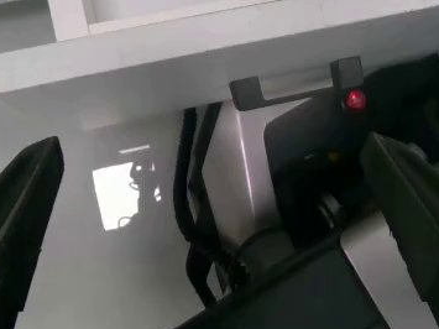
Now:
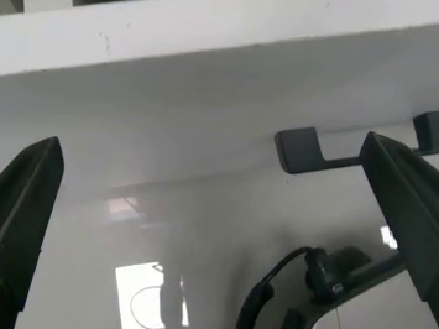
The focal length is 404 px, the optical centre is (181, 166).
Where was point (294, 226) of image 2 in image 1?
hidden
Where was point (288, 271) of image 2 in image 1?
hidden
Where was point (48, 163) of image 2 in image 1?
on the gripper
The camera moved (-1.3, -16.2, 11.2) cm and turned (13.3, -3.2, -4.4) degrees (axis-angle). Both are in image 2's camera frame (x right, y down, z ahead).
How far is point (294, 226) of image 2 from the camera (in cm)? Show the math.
Same point in image 1: hidden, so can't triangulate
Depth by eye ≈ 58.8 cm
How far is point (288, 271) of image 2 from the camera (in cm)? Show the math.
Same point in image 1: hidden, so can't triangulate
Depth by eye ≈ 47.7 cm
